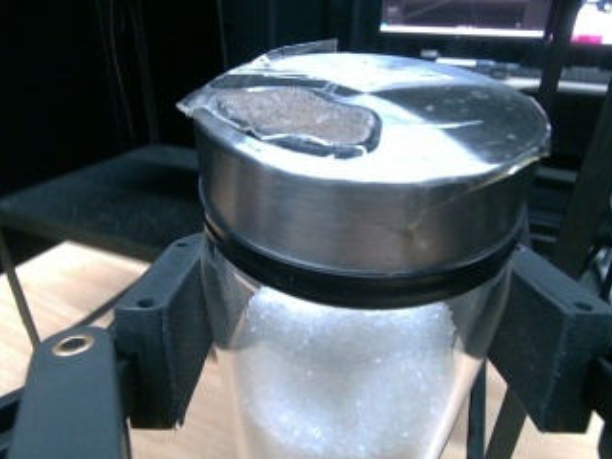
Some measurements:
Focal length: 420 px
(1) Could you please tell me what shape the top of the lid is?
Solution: Round, like a disc
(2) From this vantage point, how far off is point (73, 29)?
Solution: around 1292mm
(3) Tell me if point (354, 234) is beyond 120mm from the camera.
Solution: nope
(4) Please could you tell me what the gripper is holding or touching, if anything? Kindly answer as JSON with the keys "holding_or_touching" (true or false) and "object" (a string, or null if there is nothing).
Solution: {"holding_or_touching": true, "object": "clear jar with a metal lid, containing white granules"}
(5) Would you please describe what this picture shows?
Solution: A clear jar of white granules with a shiny metal lid sits between the two black jaws of a gripper, with a light wooden surface, a dark stand and part of a lit screen behind it.
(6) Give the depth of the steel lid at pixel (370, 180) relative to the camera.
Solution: around 50mm
